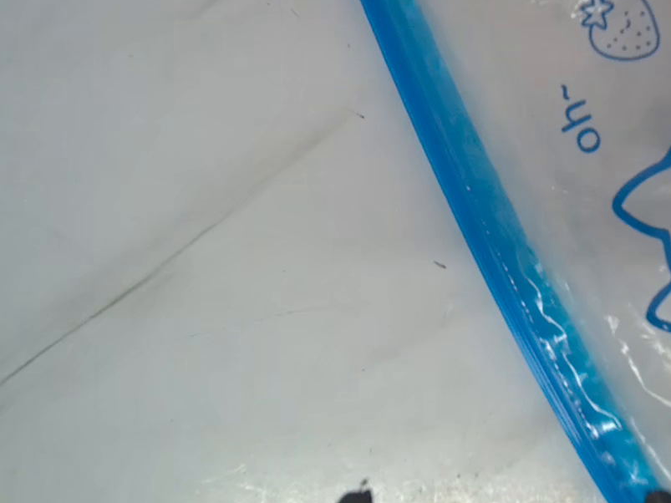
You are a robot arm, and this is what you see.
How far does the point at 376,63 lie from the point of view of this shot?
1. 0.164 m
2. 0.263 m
1

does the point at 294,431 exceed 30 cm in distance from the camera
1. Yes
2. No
2

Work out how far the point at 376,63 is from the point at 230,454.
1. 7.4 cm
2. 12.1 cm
2

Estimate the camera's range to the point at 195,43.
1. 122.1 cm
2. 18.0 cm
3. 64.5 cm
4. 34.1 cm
2

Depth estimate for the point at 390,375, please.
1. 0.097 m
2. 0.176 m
2

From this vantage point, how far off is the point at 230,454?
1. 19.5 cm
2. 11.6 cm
1

